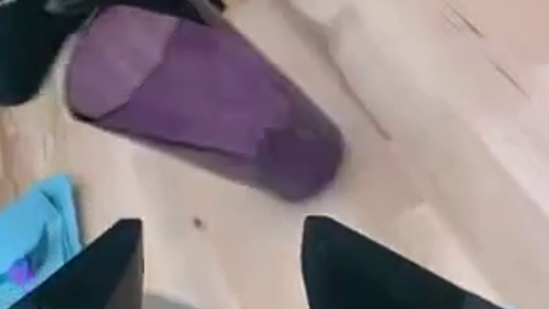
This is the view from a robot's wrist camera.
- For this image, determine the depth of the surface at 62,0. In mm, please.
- The surface at 62,0 sits about 259 mm away.
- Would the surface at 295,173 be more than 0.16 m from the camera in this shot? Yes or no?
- yes
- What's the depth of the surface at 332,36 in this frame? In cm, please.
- Estimated at 44.8 cm.
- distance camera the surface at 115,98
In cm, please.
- I'd estimate 26.9 cm.
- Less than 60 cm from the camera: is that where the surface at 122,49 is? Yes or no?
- yes
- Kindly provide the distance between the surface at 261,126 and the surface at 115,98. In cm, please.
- They're about 8.7 cm apart.
